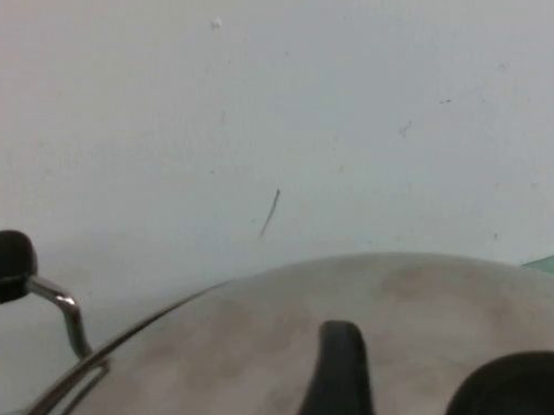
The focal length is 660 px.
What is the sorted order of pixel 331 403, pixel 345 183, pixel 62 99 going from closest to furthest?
pixel 331 403
pixel 62 99
pixel 345 183

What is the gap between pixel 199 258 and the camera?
0.331 m

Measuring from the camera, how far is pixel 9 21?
23.0 centimetres

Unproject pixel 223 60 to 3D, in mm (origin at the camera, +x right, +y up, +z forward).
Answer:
(-22, 60, 272)

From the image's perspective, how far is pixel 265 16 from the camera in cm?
26.8

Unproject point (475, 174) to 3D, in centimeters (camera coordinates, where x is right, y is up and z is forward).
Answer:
(11.2, 1.9, 37.3)

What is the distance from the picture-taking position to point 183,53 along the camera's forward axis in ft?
0.862

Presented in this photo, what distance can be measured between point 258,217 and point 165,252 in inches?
1.93

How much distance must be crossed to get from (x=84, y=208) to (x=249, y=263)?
0.097m

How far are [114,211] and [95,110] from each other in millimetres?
51

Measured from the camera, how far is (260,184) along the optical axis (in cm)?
31.7

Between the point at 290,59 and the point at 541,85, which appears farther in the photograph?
the point at 541,85

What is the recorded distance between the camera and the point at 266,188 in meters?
0.321

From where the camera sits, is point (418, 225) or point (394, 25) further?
point (418, 225)

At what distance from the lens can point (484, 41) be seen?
316mm

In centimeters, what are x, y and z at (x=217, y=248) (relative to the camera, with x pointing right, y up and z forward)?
(-3.0, -2.0, 33.1)

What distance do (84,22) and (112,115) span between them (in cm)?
3.9

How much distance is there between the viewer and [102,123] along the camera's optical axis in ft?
0.871

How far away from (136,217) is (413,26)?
0.151 meters

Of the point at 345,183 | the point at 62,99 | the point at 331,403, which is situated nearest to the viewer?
the point at 331,403

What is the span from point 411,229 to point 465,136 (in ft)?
0.207

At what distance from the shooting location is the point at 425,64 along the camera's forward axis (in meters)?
0.312
